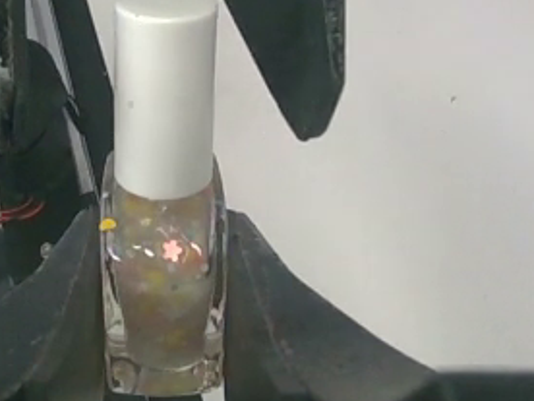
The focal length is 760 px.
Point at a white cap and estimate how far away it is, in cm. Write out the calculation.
Pixel: (165, 24)
Endpoints: (115, 91), (214, 94)
Apparent size = √((214 - 115)² + (94 - 91)²) = 99 px
Actual size ≈ 1.5 cm
Distance = focal length × actual size / apparent size = 760 × 1.5 / 99 = 11.5 cm
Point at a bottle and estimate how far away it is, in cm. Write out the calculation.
Pixel: (161, 204)
Endpoints: (103, 190), (221, 190)
Apparent size = 221 - 103 = 118 px
Actual size ≈ 2.0 cm
Distance = focal length × actual size / apparent size = 760 × 2.0 / 118 = 12.9 cm
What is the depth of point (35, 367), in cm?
7.8
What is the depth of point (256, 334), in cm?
8.9
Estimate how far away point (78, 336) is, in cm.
9.5
